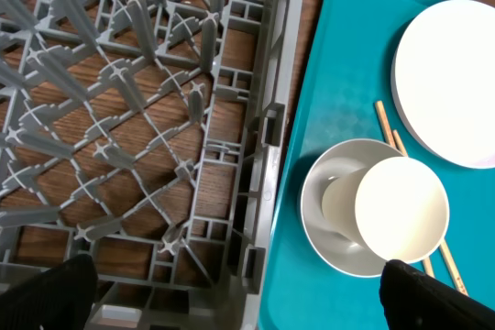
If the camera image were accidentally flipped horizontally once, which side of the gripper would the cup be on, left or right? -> left
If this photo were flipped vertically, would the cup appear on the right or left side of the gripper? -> right
